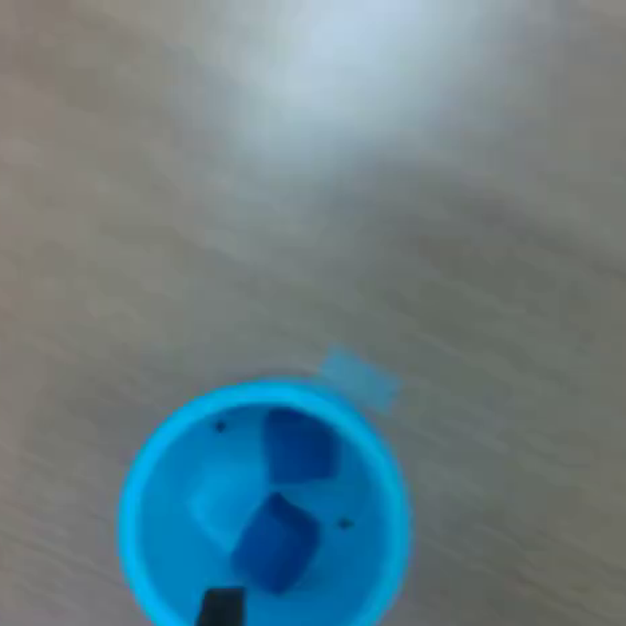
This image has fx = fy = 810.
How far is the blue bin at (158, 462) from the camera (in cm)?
27.2
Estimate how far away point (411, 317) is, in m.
0.335
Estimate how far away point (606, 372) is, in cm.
33.3
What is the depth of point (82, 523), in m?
0.357
